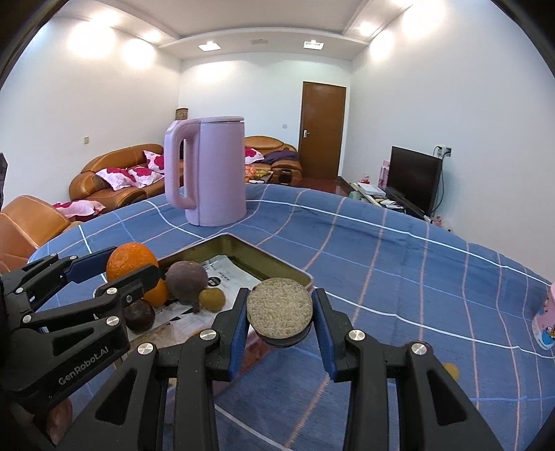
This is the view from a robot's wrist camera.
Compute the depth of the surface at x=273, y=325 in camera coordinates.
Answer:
Roughly 9.4cm from the viewpoint.
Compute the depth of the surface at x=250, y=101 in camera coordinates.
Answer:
Roughly 353.5cm from the viewpoint.
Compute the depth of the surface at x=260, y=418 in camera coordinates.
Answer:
Roughly 12.1cm from the viewpoint.
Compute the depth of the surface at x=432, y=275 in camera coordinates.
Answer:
Roughly 28.2cm from the viewpoint.
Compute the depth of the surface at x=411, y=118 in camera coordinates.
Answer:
Roughly 157.6cm from the viewpoint.
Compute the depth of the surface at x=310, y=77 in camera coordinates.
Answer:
Roughly 329.4cm from the viewpoint.
